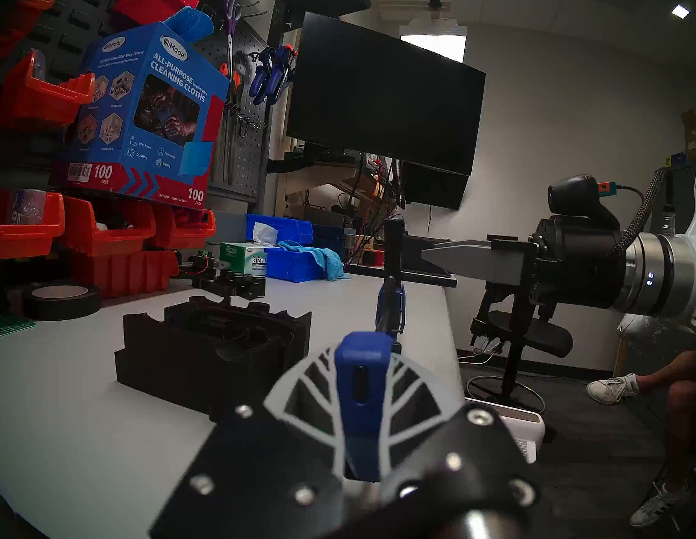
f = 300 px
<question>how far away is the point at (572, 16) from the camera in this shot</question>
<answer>187.4 centimetres</answer>
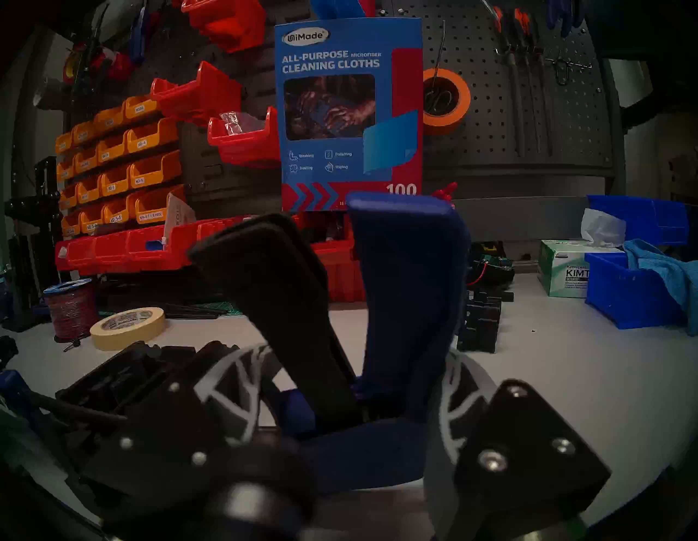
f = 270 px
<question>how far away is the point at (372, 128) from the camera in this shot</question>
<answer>30.9 centimetres</answer>
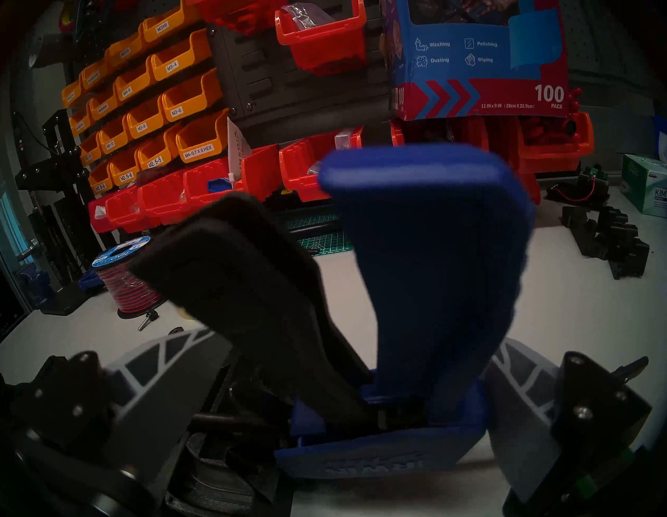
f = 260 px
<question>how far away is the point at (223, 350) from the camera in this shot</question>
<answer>8.8 centimetres</answer>
